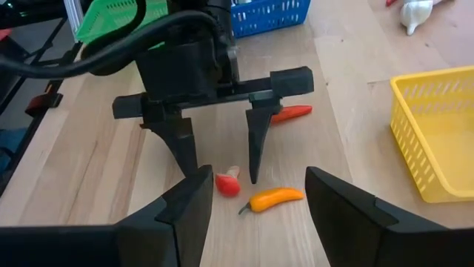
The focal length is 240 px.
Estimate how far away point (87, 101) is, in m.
0.367
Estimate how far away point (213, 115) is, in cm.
30.6
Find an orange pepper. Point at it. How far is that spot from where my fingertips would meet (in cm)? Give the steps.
Where the fingertips would meet: at (260, 176), depth ≈ 10.9 cm
Orange pepper: at (275, 196), depth ≈ 22.5 cm
Ahead = object depth − fingertip depth = 22.5 − 10.9 = 11.6 cm
Right of the fingertips ≈ 2.5 cm
Down from the fingertips ≈ 3.8 cm
Total distance = √(ahead² + right² + down²) = √(11.6² + 2.5² + 3.8²) = 12.5 cm
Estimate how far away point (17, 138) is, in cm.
35.3
